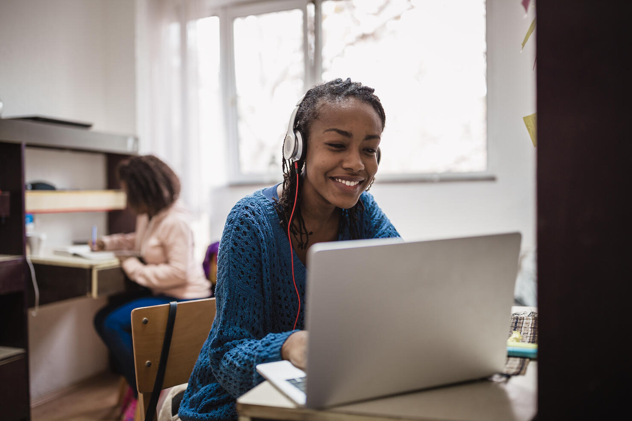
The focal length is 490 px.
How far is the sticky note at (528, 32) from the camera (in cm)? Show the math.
Edge pixels: (535, 19), (521, 50)
Physical span ≈ 6.5 cm
Span in the image = √((535 - 521)² + (50 - 19)²) = 34 px
Depth = focal length · physical span / span in the image = 490 · 6.5 / 34 = 93.7 cm
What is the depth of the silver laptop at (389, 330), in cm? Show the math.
Edge pixels: (256, 367), (505, 353)
Physical span ≈ 32.4 cm
Span in the image = √((505 - 256)² + (367 - 353)²) = 249 px
Depth = focal length · physical span / span in the image = 490 · 32.4 / 249 = 63.8 cm
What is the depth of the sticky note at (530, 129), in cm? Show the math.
Edge pixels: (533, 113), (534, 147)
Physical span ≈ 6.1 cm
Span in the image = √((534 - 533)² + (147 - 113)²) = 34 px
Depth = focal length · physical span / span in the image = 490 · 6.1 / 34 = 87.9 cm
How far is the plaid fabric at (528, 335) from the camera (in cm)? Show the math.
Edge pixels: (527, 309), (516, 375)
Physical span ≈ 12.5 cm
Span in the image = √((527 - 516)² + (375 - 309)²) = 67 px
Depth = focal length · physical span / span in the image = 490 · 12.5 / 67 = 91.4 cm
